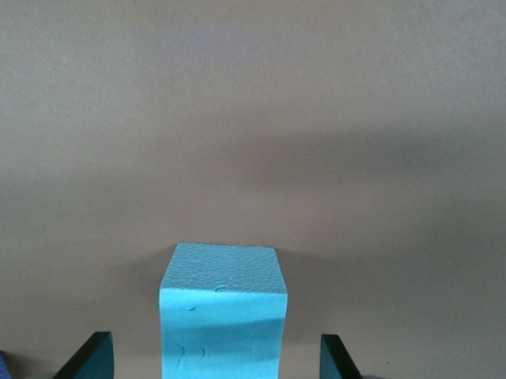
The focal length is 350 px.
> the move, not forward, that aims the claw at the sky-blue block at 223,293 (centimetres)? Answer in a sentence.
0.2 cm to the right and 2.3 cm up should do it.
> Depth reading at the sky-blue block at 223,293 (centimetres)? Tell me briefly.
Estimated at 16.2 cm.
